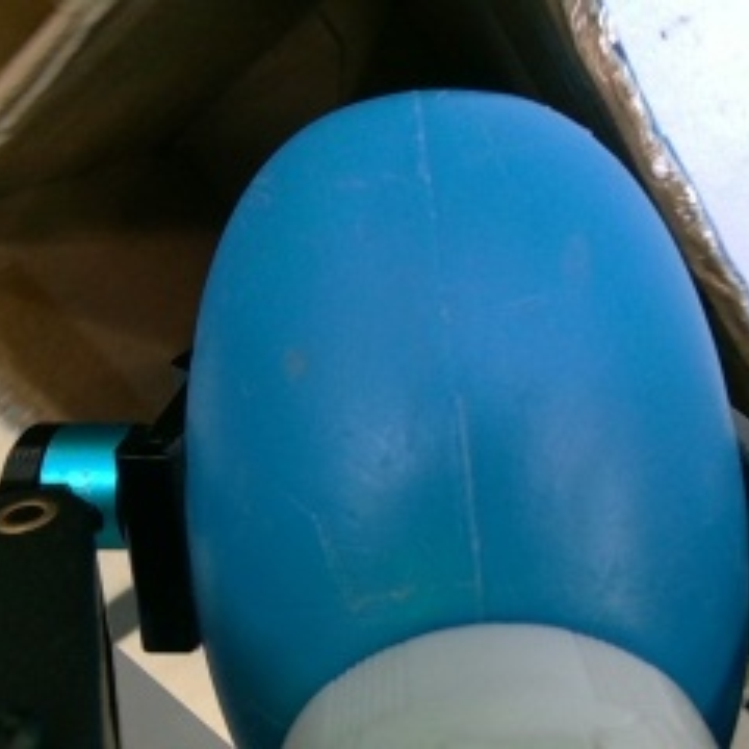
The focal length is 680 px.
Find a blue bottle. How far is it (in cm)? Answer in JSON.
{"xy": [460, 422], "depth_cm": 6.6}
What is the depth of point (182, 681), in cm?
36.2
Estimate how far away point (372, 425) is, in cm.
6.7
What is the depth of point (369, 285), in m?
0.070
